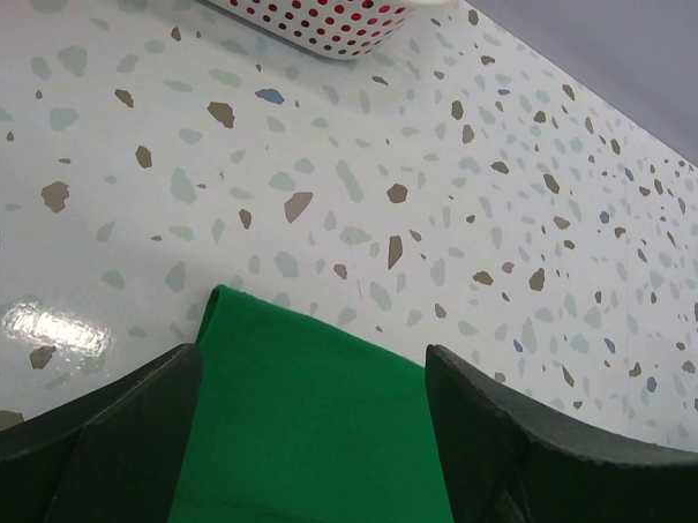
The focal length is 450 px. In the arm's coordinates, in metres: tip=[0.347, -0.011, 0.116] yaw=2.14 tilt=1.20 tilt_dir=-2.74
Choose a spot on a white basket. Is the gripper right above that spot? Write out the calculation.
White basket: at (340, 29)
Going straight down, the gripper lands at: (240, 383)
Offset right in the picture ~ 0.041 m
Offset up in the picture ~ 0.221 m
Picture right, in the arm's axes = (cos(yaw), sin(yaw)) = (cos(2.14), sin(2.14)) = (-0.539, 0.842)
Picture up, in the arm's axes = (-sin(yaw), cos(yaw)) = (-0.842, -0.539)
Move = offset right * picture right + offset up * picture up = 0.041 * (-0.539, 0.842) + 0.221 * (-0.842, -0.539) = (-0.208, -0.085) m
Goal = tip + move = (0.347, -0.011) + (-0.208, -0.085) = (0.139, -0.096) m
Length of the move = sqrt((-0.208)**2 + (-0.085)**2) = 0.225 m
Lined up (within 0.02 m)? 0.225 >= 0.02, so no
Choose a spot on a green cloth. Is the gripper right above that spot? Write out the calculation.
Green cloth: at (312, 458)
Going straight down, the gripper lands at: (240, 383)
Offset right in the picture ~ 0.042 m
Offset up in the picture ~ -0.038 m
Picture right, in the arm's axes = (cos(yaw), sin(yaw)) = (cos(2.14), sin(2.14)) = (-0.539, 0.842)
Picture up, in the arm's axes = (-sin(yaw), cos(yaw)) = (-0.842, -0.539)
Move = offset right * picture right + offset up * picture up = 0.042 * (-0.539, 0.842) + (-0.038) * (-0.842, -0.539) = (0.009, 0.056) m
Goal = tip + move = (0.347, -0.011) + (0.009, 0.056) = (0.356, 0.045) m
Length of the move = sqrt(0.009**2 + 0.056**2) = 0.057 m
Lined up (within 0.02 m)? 0.057 >= 0.02, so no
